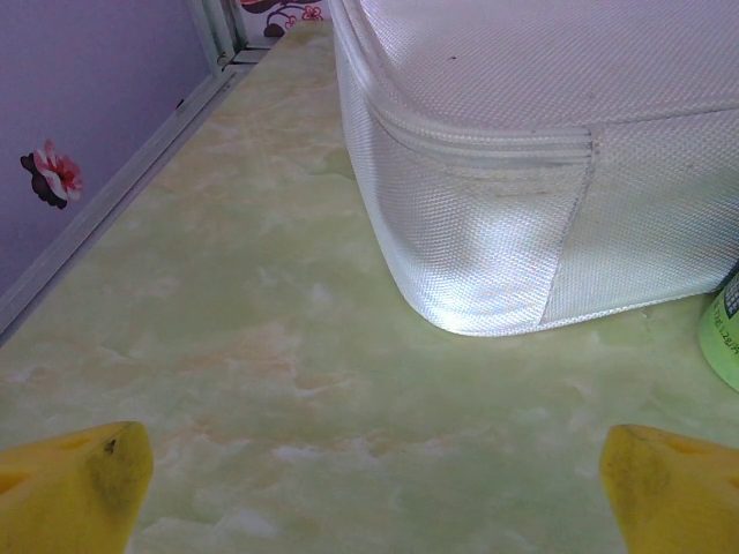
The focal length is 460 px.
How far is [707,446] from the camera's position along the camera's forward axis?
0.259 ft

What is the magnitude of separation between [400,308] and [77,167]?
0.832 ft

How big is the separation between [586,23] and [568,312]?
10.2 cm

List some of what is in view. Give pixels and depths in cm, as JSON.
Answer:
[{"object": "white case", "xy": [521, 174], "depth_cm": 12.4}, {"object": "green container", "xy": [725, 334], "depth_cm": 15.6}]

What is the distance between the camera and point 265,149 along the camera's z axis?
0.935 ft

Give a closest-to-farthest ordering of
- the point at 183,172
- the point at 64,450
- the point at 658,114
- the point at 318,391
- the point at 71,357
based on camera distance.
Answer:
the point at 64,450 < the point at 658,114 < the point at 318,391 < the point at 71,357 < the point at 183,172

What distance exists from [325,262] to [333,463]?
0.095 meters

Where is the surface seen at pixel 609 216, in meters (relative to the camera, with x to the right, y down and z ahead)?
(0.073, -0.018, 0.137)

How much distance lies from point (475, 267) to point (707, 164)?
0.071 meters

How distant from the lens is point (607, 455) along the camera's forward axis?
0.303 feet

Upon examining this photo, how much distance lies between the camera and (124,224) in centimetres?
25.0

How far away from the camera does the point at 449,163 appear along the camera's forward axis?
0.126 meters

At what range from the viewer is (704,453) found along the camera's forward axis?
76 millimetres

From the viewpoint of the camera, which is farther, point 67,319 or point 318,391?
point 67,319

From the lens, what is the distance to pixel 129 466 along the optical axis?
88 mm

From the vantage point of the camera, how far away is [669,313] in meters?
0.183

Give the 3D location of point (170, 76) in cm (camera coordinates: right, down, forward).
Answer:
(-16.9, -16.9, 38.1)

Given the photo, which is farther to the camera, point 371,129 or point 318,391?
point 318,391
